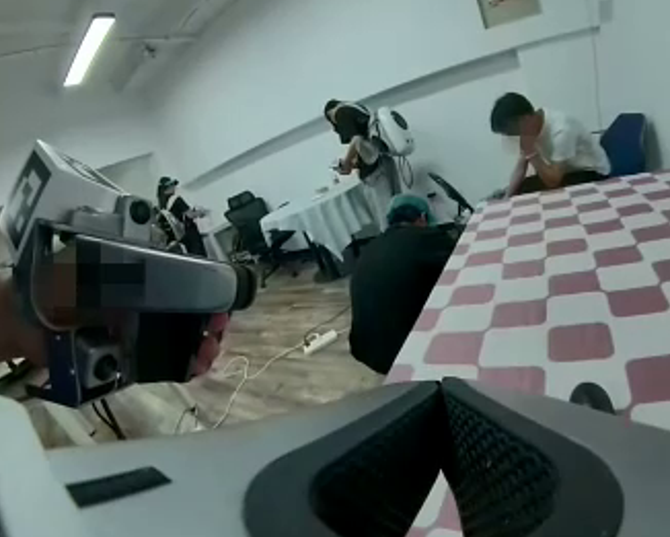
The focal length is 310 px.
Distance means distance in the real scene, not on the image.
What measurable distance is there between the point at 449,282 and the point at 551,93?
2.229m

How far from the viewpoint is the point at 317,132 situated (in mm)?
3098

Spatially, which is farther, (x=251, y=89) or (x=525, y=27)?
(x=251, y=89)

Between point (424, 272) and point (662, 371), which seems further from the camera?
point (424, 272)

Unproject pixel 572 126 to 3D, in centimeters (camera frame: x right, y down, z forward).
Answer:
(118.7, -73.4, 117.0)

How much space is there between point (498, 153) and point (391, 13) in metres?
1.534

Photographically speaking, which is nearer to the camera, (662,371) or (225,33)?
(662,371)

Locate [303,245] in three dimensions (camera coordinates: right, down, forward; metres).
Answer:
(-0.393, -0.272, 3.931)

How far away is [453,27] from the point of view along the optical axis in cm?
188.6

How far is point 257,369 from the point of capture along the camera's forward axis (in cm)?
214.6

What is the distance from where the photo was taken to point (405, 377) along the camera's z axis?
1.387 ft

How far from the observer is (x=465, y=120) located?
225.4cm

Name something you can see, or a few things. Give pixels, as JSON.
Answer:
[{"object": "eggplant", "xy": [592, 402]}]

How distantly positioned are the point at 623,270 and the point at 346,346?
169.4 centimetres

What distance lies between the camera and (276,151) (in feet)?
11.561

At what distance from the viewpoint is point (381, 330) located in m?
1.179

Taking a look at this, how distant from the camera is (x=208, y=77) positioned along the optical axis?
351.2 centimetres

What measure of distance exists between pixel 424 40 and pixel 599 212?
2316 mm
